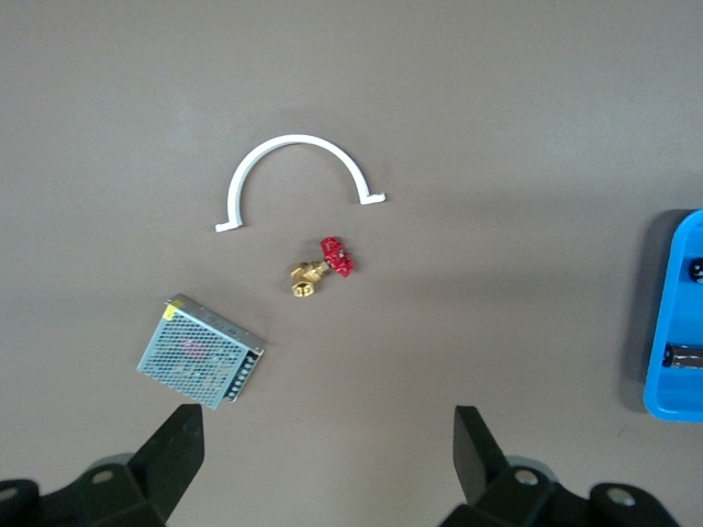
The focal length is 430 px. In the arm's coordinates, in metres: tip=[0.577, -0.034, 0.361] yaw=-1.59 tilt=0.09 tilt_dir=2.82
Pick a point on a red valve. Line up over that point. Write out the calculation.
Red valve: at (337, 258)
Spot straight below the gripper: (354, 266)
Error right in the picture ≈ -0.018 m
Error up in the picture ≈ 0.017 m
Picture right, in the arm's axes = (cos(yaw), sin(yaw)) = (cos(-1.59), sin(-1.59)) = (-0.019, -1.000)
Picture up, in the arm's axes = (-sin(yaw), cos(yaw)) = (1.000, -0.019)
Move = error right · picture right + error up · picture up = -0.018 · (-0.019, -1.000) + 0.017 · (1.000, -0.019) = (0.017, 0.018) m
Target = tip + move = (0.577, -0.034) + (0.017, 0.018) = (0.594, -0.016) m
Length of the move = √(0.017² + 0.018²) = 0.025 m
Lined up before moving (within 0.02 m)? 0.025 ≥ 0.02, so no
